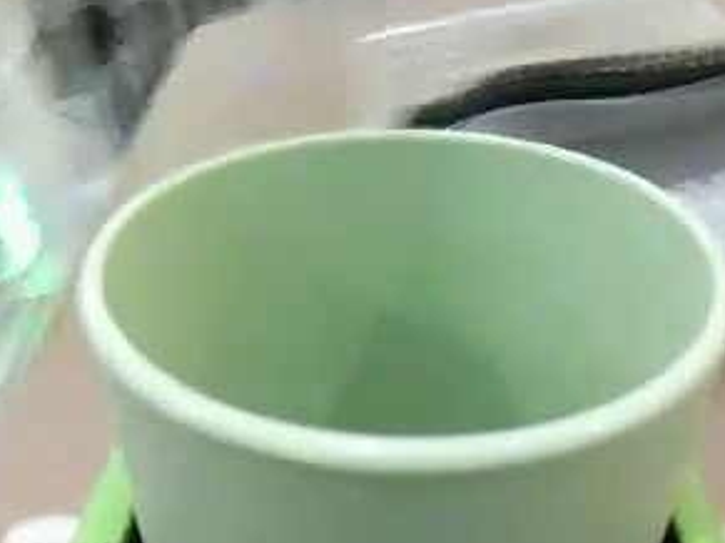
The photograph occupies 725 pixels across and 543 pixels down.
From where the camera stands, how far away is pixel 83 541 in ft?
0.348

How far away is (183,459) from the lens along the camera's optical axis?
80 mm

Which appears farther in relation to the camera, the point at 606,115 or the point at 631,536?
the point at 606,115

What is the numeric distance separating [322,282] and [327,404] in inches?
0.85

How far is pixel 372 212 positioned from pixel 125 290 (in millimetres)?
41

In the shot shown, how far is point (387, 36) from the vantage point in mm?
546

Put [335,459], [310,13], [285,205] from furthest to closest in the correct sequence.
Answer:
[310,13], [285,205], [335,459]

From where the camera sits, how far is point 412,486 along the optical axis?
72 millimetres

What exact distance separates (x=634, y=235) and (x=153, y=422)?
6.6 centimetres

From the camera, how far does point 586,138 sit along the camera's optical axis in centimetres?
34.6

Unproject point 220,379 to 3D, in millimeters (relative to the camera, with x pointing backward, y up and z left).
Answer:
(-129, -16, 20)

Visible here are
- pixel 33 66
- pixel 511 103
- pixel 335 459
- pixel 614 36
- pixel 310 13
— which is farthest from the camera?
pixel 310 13

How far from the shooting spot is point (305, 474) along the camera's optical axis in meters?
0.073

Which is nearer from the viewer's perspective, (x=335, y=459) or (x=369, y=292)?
(x=335, y=459)

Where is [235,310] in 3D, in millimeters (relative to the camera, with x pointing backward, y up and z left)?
(-129, -6, 18)

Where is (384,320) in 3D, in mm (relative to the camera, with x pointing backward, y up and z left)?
(-140, -8, -3)

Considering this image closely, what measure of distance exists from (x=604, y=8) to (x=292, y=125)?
0.240 metres

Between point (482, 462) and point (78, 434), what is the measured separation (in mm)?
347

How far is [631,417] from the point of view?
2.99 inches

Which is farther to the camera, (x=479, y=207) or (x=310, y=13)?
(x=310, y=13)

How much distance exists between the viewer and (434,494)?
73 millimetres

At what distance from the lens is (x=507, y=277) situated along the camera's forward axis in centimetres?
13.2

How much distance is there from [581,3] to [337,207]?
0.460 meters
